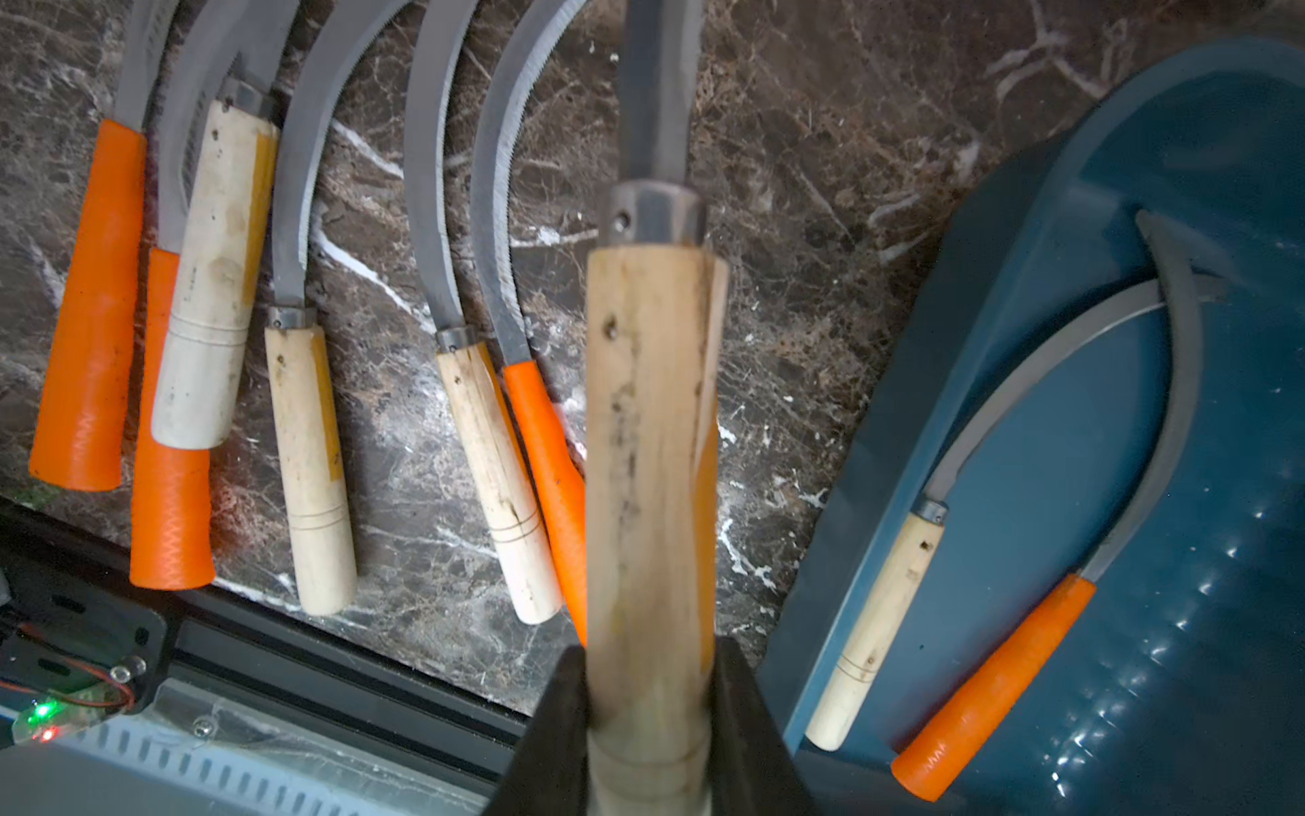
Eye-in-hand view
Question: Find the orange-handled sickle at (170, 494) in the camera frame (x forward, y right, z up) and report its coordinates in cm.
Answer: 20.6, -21.7, -3.7

